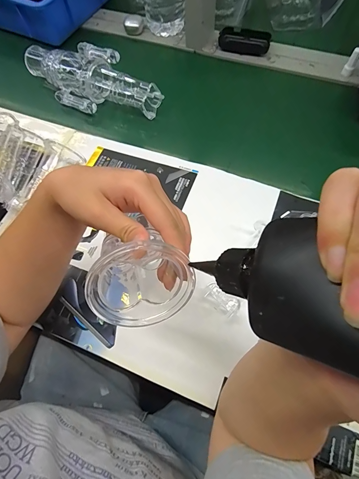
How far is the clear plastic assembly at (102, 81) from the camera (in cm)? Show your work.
Endpoints: (23, 59), (163, 99)
Actual size ≈ 28.7 cm
Size in pixels = √((163 − 23)² + (99 − 59)²) = 146 px
Focal length ≈ 280 px
Depth = focal length × actual size / size in pixels = 280 × 28.7 / 146 = 55.0 cm
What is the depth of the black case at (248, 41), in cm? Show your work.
Endpoints: (218, 37), (270, 45)
Actual size ≈ 11.4 cm
Size in pixels = √((270 − 218)² + (45 − 37)²) = 53 px
Depth = focal length × actual size / size in pixels = 280 × 11.4 / 53 = 60.2 cm
